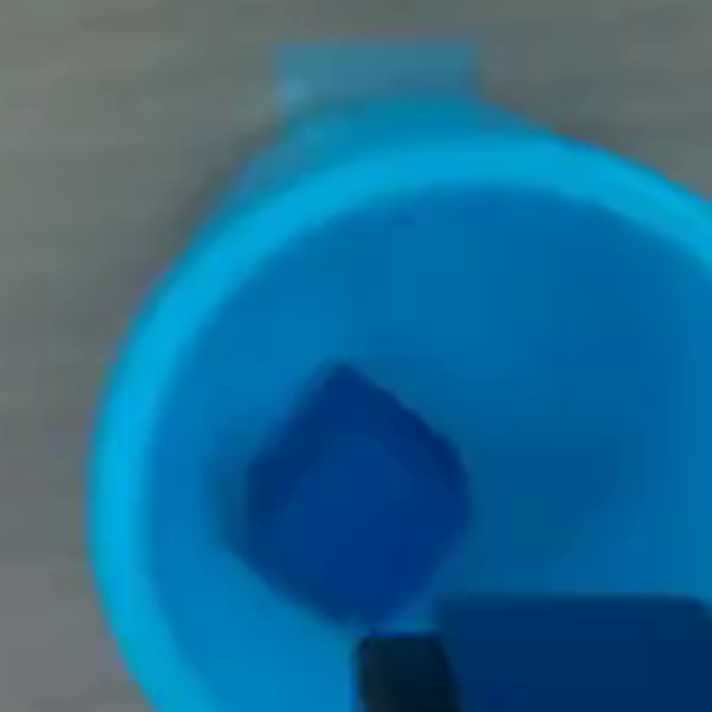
Prompt: Along the viewing direction, how far away is the blue bin located at x=636, y=390 (cm)? Format: JSON
Response: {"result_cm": 28.1}

Prompt: How far from the camera would you say the blue cube located at x=356, y=493 is (cm)? Format: JSON
Response: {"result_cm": 26.8}

Prompt: Width of the blue cube located at x=356, y=493 please. Give it in cm. Format: JSON
Response: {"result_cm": 3.3}

